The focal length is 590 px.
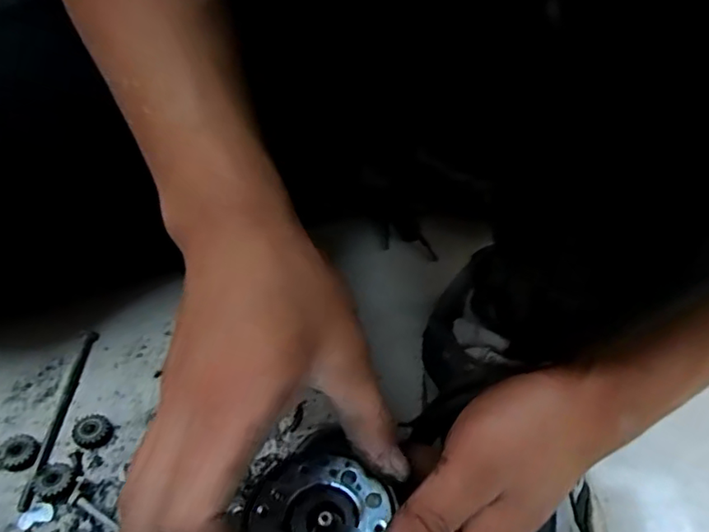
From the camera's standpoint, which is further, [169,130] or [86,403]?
[86,403]

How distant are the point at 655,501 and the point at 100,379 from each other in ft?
1.21

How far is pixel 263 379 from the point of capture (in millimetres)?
205

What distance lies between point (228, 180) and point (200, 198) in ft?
0.04

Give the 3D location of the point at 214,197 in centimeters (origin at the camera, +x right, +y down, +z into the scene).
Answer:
(-5.5, -2.6, 24.5)

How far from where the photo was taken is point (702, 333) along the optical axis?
0.23 metres

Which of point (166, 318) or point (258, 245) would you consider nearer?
point (258, 245)

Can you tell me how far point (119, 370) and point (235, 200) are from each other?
224 mm

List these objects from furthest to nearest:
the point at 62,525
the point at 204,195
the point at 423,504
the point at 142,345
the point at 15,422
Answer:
the point at 142,345, the point at 15,422, the point at 62,525, the point at 204,195, the point at 423,504

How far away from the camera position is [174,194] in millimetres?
253

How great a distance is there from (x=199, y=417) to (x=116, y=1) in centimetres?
17.9

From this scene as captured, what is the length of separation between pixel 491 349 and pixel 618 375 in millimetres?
72

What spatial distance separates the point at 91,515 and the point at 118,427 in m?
0.06

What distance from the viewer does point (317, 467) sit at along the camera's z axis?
247 mm

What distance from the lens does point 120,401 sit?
1.295ft

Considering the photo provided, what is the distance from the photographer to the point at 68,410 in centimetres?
38.7

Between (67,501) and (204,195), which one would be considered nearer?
(204,195)

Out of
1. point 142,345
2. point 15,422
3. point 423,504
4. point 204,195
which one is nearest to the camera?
point 423,504

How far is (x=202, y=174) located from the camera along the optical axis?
247 millimetres

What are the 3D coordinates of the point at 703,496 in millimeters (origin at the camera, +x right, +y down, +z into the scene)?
(224, 147, 352)

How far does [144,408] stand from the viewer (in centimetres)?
39.3

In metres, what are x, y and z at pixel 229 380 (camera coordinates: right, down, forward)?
(-0.042, 0.040, 0.206)

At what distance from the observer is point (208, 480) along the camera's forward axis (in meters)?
0.19
